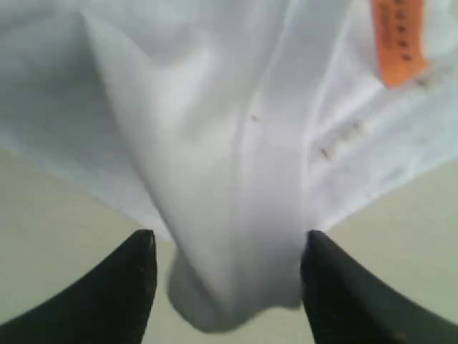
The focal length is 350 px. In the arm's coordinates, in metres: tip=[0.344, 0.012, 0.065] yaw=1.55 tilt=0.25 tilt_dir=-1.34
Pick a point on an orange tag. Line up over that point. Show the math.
Orange tag: at (396, 18)
Where the gripper would land: (261, 160)
Error right in the picture ≈ 0.052 m
Error up in the picture ≈ 0.073 m
Picture right, in the arm's axes = (cos(yaw), sin(yaw)) = (cos(1.55), sin(1.55)) = (0.021, 1.000)
Picture up, in the arm's axes = (-sin(yaw), cos(yaw)) = (-1.000, 0.021)
Move = error right * picture right + error up * picture up = 0.052 * (0.021, 1.000) + 0.073 * (-1.000, 0.021) = (-0.072, 0.054) m
New position = tip + move = (0.344, 0.012) + (-0.072, 0.054) = (0.272, 0.066) m
Distance to move = sqrt((-0.072)^2 + 0.054^2) = 0.090 m
Lined up already (within 0.02 m)? 0.090 >= 0.02, so no
